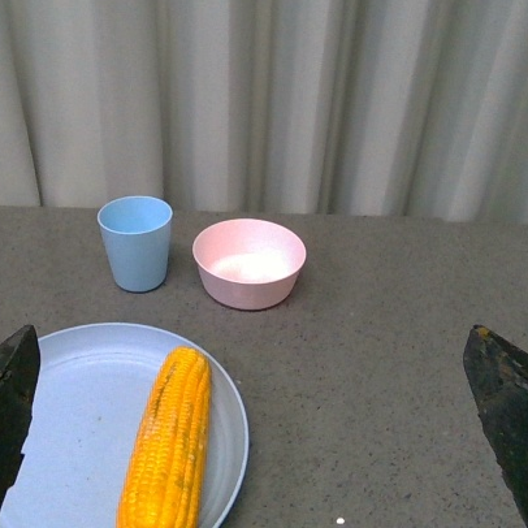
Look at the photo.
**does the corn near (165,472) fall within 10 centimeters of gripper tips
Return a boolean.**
False

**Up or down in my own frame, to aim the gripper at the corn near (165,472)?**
Down

